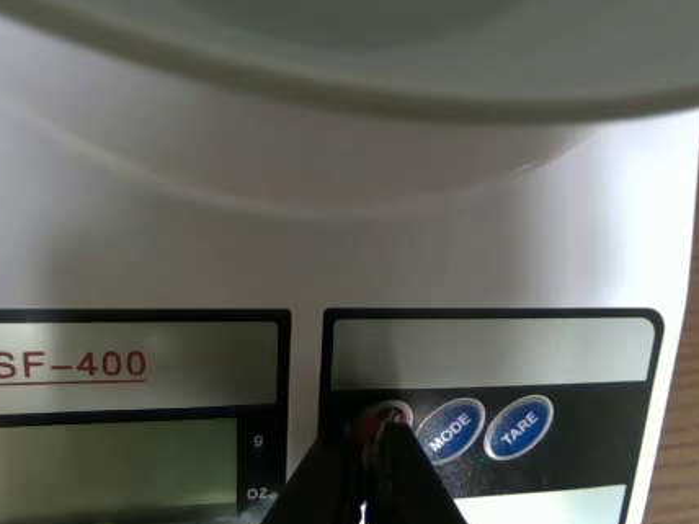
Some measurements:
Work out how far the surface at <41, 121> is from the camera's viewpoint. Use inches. Somewhere near 3.1 inches.
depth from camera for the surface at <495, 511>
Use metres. That's 0.105 metres.
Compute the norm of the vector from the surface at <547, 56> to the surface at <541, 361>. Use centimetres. Straight line: 5.6 centimetres.
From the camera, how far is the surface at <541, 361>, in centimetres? 10.0 centimetres or so.
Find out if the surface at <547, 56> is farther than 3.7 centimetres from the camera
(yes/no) Yes
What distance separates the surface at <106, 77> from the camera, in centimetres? It's 7.7 centimetres away.
